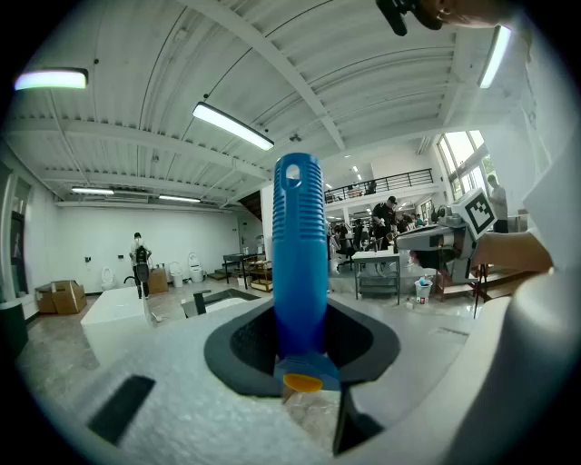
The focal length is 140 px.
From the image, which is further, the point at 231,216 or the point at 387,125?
the point at 231,216

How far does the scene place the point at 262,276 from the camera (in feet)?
11.948

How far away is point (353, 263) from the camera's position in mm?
3358

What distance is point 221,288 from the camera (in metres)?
3.440

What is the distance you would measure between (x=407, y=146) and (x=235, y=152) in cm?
907.1

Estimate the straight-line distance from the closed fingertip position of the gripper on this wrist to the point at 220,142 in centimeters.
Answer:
283.9

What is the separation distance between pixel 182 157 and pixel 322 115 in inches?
106.26

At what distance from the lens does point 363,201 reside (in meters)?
7.580

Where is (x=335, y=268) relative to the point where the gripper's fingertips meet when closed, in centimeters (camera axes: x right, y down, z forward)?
(101.4, 91.3, 324.8)

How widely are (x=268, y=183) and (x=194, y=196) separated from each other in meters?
2.665

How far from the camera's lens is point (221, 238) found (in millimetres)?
5347

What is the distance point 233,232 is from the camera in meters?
5.848

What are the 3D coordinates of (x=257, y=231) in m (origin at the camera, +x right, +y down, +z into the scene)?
(-1.873, 0.031, 6.644)

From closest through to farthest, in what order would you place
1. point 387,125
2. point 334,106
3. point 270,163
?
point 334,106, point 387,125, point 270,163

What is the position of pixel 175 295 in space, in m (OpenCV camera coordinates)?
(-3.153, 1.721, 2.743)

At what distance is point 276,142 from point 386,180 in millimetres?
7441

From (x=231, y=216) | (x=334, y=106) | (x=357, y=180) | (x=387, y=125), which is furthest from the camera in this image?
(x=357, y=180)

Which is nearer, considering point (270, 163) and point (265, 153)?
point (265, 153)

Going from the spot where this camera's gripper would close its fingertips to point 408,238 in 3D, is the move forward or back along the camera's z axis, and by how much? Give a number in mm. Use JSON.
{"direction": "forward", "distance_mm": 103}

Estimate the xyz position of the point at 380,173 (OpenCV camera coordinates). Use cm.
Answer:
(505.8, -335.6, 704.0)

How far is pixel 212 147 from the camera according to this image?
2.107m

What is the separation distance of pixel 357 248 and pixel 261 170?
9.808 ft

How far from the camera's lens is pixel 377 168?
7.079m

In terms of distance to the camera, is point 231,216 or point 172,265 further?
point 231,216

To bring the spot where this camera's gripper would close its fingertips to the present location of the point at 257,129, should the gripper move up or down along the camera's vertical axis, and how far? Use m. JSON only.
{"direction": "up", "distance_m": 1.698}

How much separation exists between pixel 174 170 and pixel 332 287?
4.419 meters

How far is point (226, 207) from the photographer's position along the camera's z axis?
537.4cm
